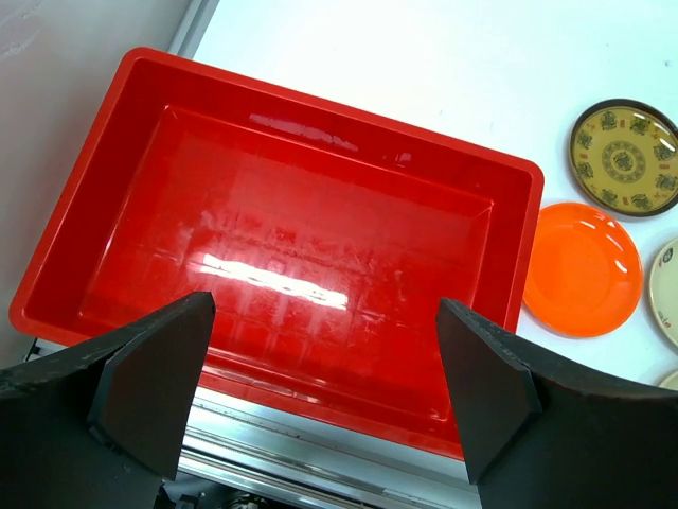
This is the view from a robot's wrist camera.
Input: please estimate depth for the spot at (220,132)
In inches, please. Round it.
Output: 18 in
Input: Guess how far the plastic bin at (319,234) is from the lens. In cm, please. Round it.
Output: 45 cm
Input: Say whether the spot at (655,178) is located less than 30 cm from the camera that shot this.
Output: no
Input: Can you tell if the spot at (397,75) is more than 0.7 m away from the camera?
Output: no
